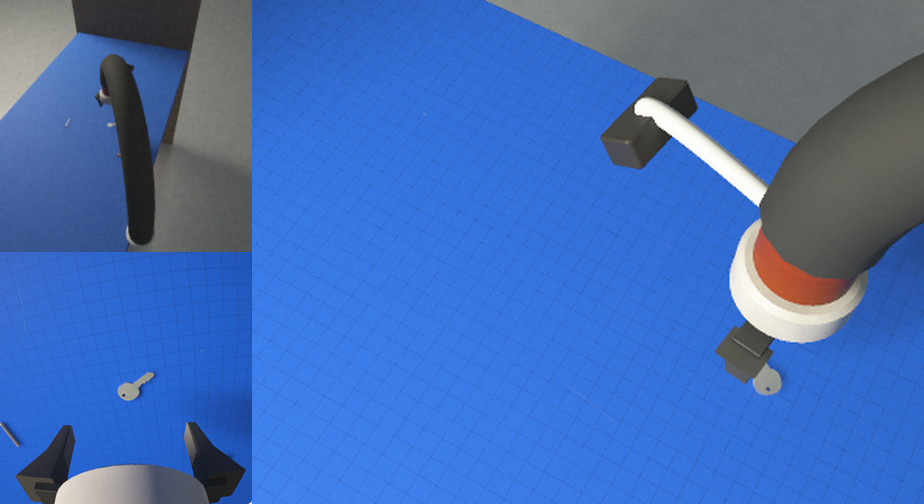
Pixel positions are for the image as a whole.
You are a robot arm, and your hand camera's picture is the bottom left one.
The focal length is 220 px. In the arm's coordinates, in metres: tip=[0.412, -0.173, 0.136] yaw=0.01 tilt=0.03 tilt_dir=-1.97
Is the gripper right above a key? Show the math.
Key: pixel (133, 387)
Where the gripper would land: (129, 377)
Error right in the image ≈ 0.005 m
Error up in the image ≈ -0.011 m
Image right, in the arm's axes = (cos(yaw), sin(yaw)) = (cos(0.01), sin(0.01)) = (1.000, 0.010)
Image up, in the arm's axes = (-sin(yaw), cos(yaw)) = (-0.010, 1.000)
Move = error right × image right + error up × image up = 0.005 × (1.000, 0.010) + (-0.011) × (-0.010, 1.000) = (0.005, -0.011) m
New position = tip + move = (0.412, -0.173) + (0.005, -0.011) = (0.417, -0.184) m
Distance to move = √(0.005² + (-0.011)²) = 0.012 m
Lined up (within 0.02 m)? 0.012 < 0.02, so yes
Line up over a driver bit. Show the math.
Driver bit: pixel (9, 434)
Where the gripper would land: (129, 377)
Error right in the image ≈ -0.171 m
Error up in the image ≈ -0.086 m
Image right, in the arm's axes = (cos(yaw), sin(yaw)) = (cos(0.01), sin(0.01)) = (1.000, 0.010)
Image up, in the arm's axes = (-sin(yaw), cos(yaw)) = (-0.010, 1.000)
Move = error right × image right + error up × image up = -0.171 × (1.000, 0.010) + (-0.086) × (-0.010, 1.000) = (-0.170, -0.088) m
New position = tip + move = (0.412, -0.173) + (-0.170, -0.088) = (0.242, -0.261) m
Distance to move = √((-0.170)² + (-0.088)²) = 0.191 m
Lined up before the move (within 0.02 m)? 0.191 ≥ 0.02, so no
